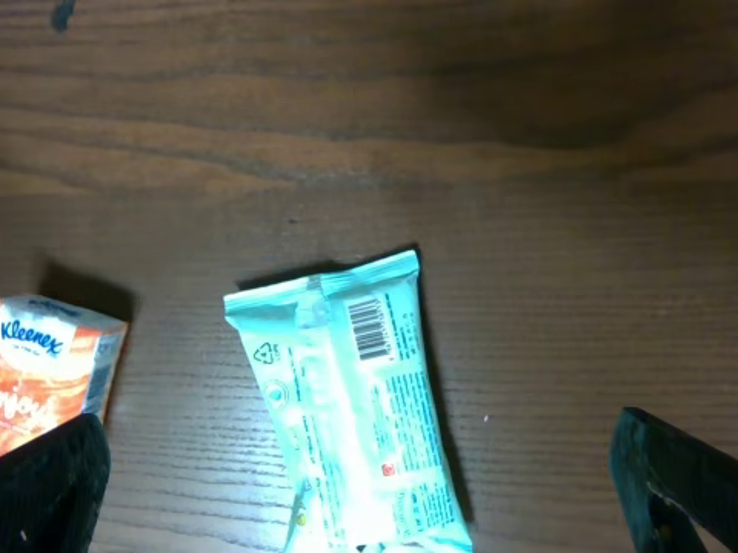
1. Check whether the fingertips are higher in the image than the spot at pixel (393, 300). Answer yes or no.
no
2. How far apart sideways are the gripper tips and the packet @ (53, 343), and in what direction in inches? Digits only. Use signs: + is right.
-5.0
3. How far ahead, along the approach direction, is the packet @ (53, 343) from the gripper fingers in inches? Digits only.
4.2
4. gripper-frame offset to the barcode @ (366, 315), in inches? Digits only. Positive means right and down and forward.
[0.2, 1.2, 4.3]
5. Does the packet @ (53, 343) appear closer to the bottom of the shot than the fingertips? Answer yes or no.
no
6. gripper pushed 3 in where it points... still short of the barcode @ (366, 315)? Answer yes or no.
yes
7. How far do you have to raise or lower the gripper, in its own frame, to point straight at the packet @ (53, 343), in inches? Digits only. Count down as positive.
1.7
